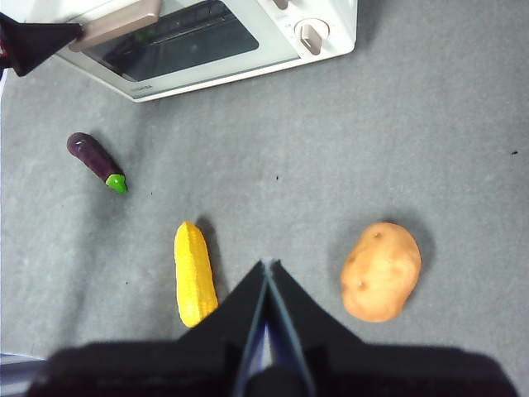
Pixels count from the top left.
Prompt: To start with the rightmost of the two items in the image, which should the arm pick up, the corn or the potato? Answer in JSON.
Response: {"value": "the potato"}

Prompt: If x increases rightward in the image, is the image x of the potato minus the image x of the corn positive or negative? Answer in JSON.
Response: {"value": "positive"}

